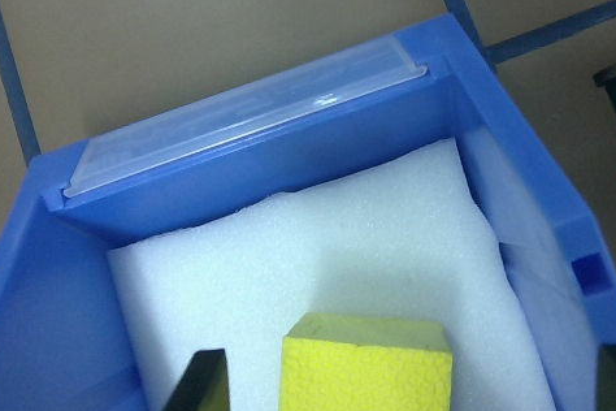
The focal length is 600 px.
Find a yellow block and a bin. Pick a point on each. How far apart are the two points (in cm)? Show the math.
Yellow block: pixel (364, 390), depth ≈ 19.8 cm
Bin: pixel (40, 377), depth ≈ 20.2 cm
Difference in the image plane ≈ 10.9 cm
Depth difference = 20.2 − 19.8 = 0.4 cm
Distance = √(difference in the image plane² + depth difference²) = √(10.9² + 0.4²) = 10.9 cm
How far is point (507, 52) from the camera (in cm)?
28.5
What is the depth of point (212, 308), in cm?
25.8
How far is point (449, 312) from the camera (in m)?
0.249
